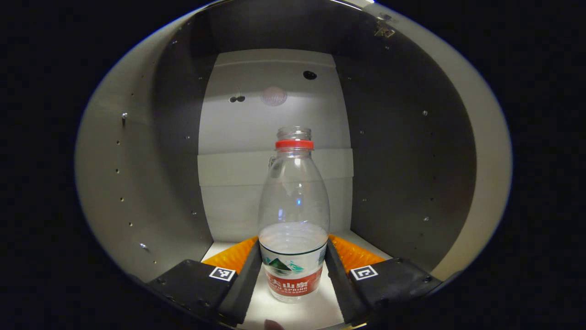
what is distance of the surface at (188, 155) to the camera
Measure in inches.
9.1 in
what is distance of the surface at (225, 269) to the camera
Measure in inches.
2.7 in
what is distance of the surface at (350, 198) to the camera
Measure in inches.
13.1 in
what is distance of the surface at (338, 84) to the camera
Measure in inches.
13.3 in
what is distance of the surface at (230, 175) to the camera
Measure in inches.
11.0 in
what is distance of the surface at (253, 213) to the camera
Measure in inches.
11.6 in
